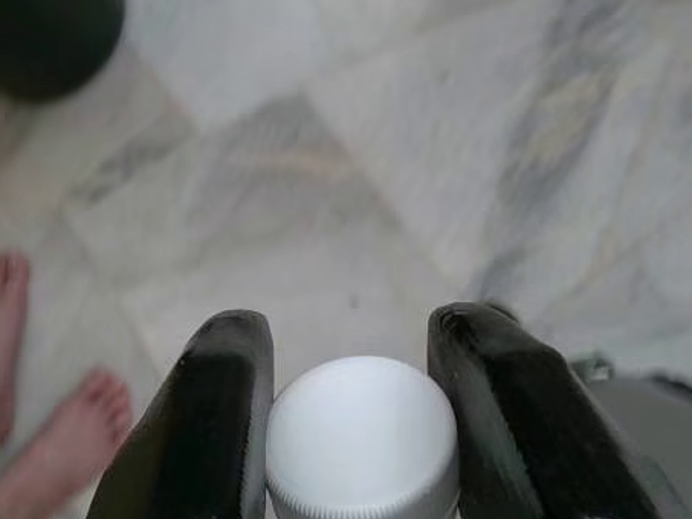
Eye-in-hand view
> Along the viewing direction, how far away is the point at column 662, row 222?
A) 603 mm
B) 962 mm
A) 603 mm
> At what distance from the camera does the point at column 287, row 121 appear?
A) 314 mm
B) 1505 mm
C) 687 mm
C) 687 mm
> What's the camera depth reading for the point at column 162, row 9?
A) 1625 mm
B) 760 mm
B) 760 mm
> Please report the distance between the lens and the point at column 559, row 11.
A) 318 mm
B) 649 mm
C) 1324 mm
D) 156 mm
B) 649 mm
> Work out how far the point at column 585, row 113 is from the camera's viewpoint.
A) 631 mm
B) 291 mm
A) 631 mm
